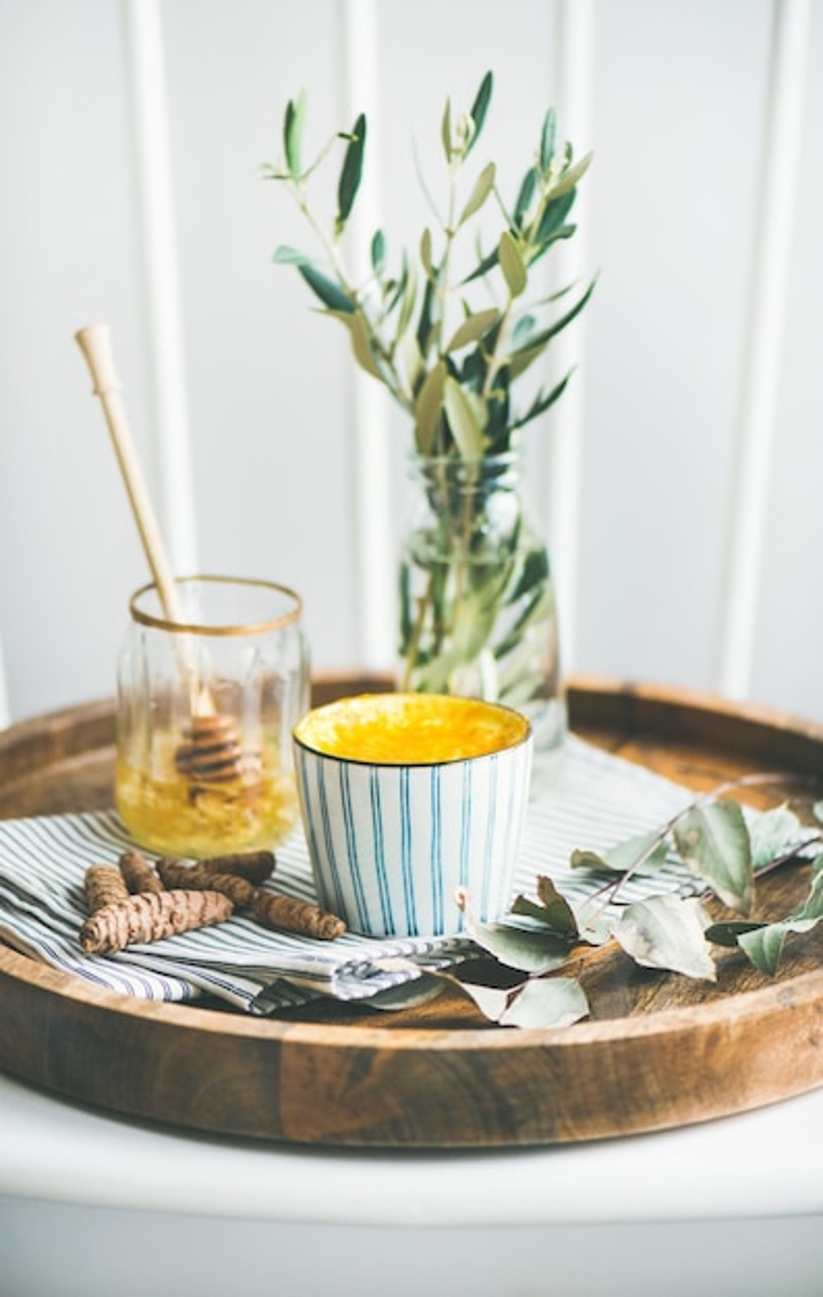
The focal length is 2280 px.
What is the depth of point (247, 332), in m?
1.050
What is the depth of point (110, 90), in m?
1.003
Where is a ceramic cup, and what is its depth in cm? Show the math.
Position in the image: (413, 809)
Endpoints: (401, 935), (421, 695)
Size in the image = √((421 − 401)² + (935 − 695)²) = 241 px
Actual size ≈ 7.8 cm
Distance = focal length × actual size ÷ size in the image = 2280 × 7.8 ÷ 241 = 73.8 cm
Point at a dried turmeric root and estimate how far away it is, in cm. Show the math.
Position in the image: (152, 918)
Endpoints: (81, 935), (229, 900)
Size in the image = √((229 − 81)² + (935 − 900)²) = 152 px
Actual size ≈ 4.9 cm
Distance = focal length × actual size ÷ size in the image = 2280 × 4.9 ÷ 152 = 73.5 cm
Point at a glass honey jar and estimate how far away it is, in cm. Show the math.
Position in the image: (210, 717)
Endpoints: (197, 858), (224, 579)
Size in the image = √((224 − 197)² + (858 − 579)²) = 280 px
Actual size ≈ 10.1 cm
Distance = focal length × actual size ÷ size in the image = 2280 × 10.1 ÷ 280 = 82.2 cm
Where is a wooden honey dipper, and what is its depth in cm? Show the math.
Position in the image: (204, 722)
Endpoints: (88, 328), (224, 780)
Size in the image = √((224 − 88)² + (780 − 328)²) = 472 px
Actual size ≈ 16.7 cm
Distance = focal length × actual size ÷ size in the image = 2280 × 16.7 ÷ 472 = 80.7 cm
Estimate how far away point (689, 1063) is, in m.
0.667
